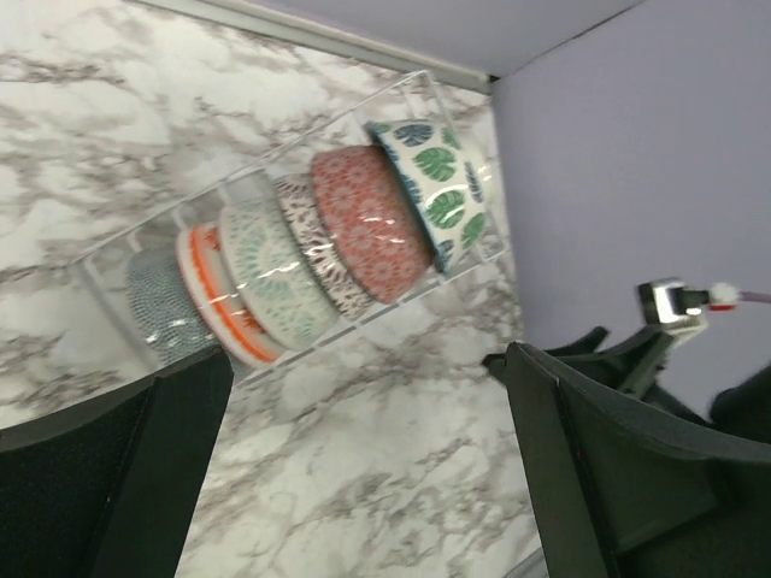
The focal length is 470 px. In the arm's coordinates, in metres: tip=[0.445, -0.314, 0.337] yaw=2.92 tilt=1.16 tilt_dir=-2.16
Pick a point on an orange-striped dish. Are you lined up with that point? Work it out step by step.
Orange-striped dish: at (239, 331)
Going straight down, the gripper lands at: (137, 363)
Gap right in the image ≈ 0.027 m
Gap up in the image ≈ 0.018 m
Image right, in the arm's axes = (cos(yaw), sin(yaw)) = (cos(2.92), sin(2.92)) = (-0.976, 0.220)
Image up, in the arm's axes = (-sin(yaw), cos(yaw)) = (-0.220, -0.976)
Move = gap right × image right + gap up × image up = 0.027 × (-0.976, 0.220) + 0.018 × (-0.220, -0.976) = (-0.030, -0.012) m
Goal = tip + move = (0.445, -0.314) + (-0.030, -0.012) = (0.415, -0.326) m
Length of the move = √((-0.030)² + (-0.012)²) = 0.032 m
Lined up (within 0.02 m)? 0.032 ≥ 0.02, so no
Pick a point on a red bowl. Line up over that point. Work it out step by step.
Red bowl: at (383, 247)
Going straight down, the gripper lands at: (137, 363)
Gap right in the image ≈ 0.087 m
Gap up in the image ≈ 0.068 m
Image right, in the arm's axes = (cos(yaw), sin(yaw)) = (cos(2.92), sin(2.92)) = (-0.976, 0.220)
Image up, in the arm's axes = (-sin(yaw), cos(yaw)) = (-0.220, -0.976)
Move = gap right × image right + gap up × image up = 0.087 × (-0.976, 0.220) + 0.068 × (-0.220, -0.976) = (-0.100, -0.047) m
Goal = tip + move = (0.445, -0.314) + (-0.100, -0.047) = (0.345, -0.361) m
Length of the move = √((-0.100)² + (-0.047)²) = 0.110 m
Already lined up (within 0.02 m)? 0.110 ≥ 0.02, so no
